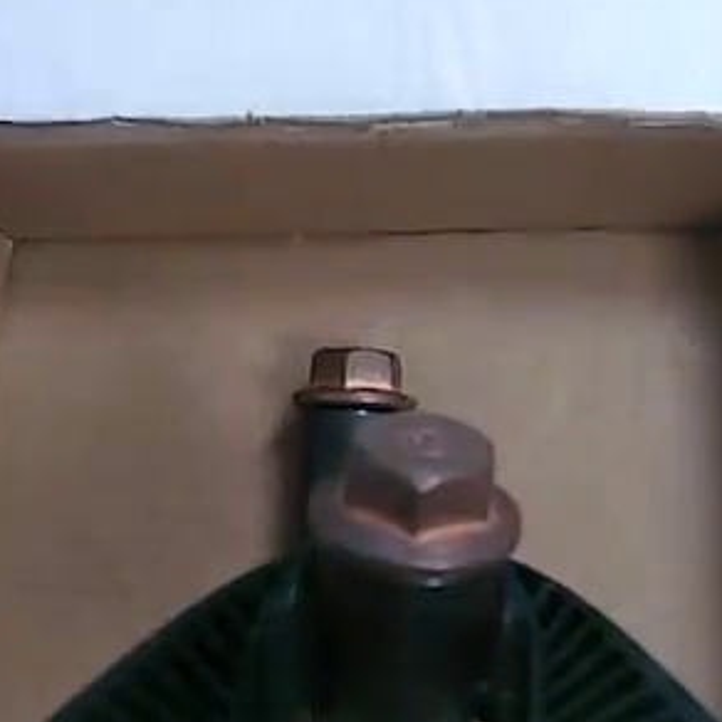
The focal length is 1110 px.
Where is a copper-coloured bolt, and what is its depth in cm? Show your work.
Pixel: (362, 379)
Edge pixels: (309, 374), (402, 380)
Size in pixels = √((402 - 309)² + (380 - 374)²) = 93 px
True size ≈ 1.7 cm
Distance from the camera = focal length × true size / size in pixels = 1110 × 1.7 / 93 = 20.3 cm
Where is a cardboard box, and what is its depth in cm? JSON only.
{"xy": [673, 307], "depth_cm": 21.0}
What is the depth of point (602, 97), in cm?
21.9
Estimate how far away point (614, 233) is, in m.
0.21
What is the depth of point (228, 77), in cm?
22.3
